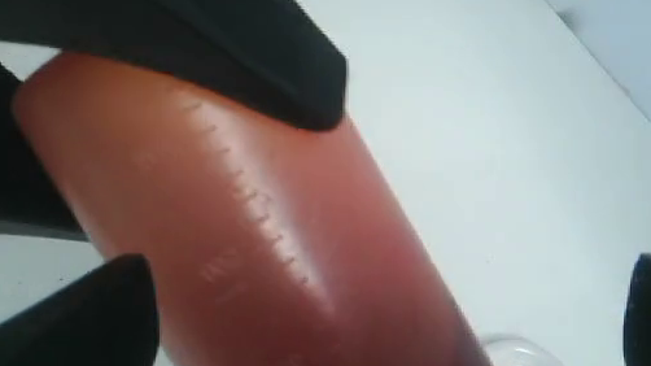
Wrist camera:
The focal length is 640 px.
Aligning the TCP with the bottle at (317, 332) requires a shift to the left.
